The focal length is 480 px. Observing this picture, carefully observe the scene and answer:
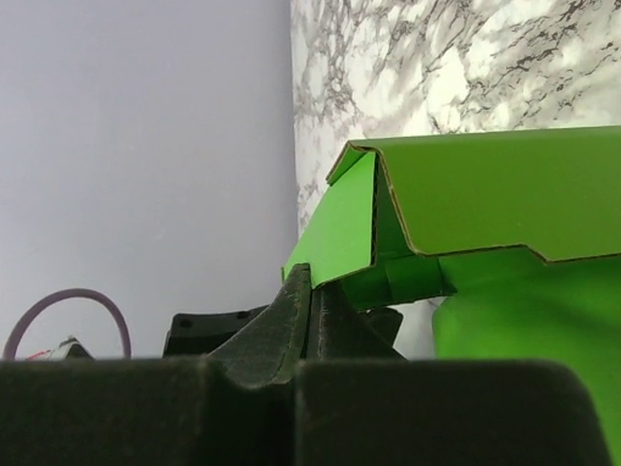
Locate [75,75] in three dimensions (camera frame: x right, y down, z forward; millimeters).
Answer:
(-354, -238, 726)

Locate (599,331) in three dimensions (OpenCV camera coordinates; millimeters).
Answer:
(83, 28, 133)

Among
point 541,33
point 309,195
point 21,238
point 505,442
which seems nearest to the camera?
point 505,442

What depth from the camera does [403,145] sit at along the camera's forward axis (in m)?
0.10

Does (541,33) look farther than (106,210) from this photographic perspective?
No

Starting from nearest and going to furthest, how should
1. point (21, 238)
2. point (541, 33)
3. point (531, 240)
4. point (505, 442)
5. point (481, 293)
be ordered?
point (505, 442)
point (531, 240)
point (541, 33)
point (481, 293)
point (21, 238)

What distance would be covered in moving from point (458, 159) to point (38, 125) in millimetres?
776

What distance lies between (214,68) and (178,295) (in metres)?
0.36

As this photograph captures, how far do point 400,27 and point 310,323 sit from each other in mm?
237

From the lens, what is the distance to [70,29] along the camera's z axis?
0.72m

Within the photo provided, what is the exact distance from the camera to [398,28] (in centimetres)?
28.6

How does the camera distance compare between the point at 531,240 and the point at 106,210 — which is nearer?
the point at 531,240

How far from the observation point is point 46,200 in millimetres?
728

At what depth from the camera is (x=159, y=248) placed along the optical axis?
75.9cm

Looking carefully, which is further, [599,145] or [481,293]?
[481,293]

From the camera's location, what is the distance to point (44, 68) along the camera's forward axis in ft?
2.36

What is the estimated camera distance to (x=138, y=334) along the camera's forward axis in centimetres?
75.9

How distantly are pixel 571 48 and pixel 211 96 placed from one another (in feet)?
2.24

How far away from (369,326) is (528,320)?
3.84 inches

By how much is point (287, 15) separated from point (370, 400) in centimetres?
83.1

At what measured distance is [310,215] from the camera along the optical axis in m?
0.64

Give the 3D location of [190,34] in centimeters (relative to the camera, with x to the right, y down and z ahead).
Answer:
(-18.8, -31.3, 75.2)

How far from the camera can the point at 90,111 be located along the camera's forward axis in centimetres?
73.3
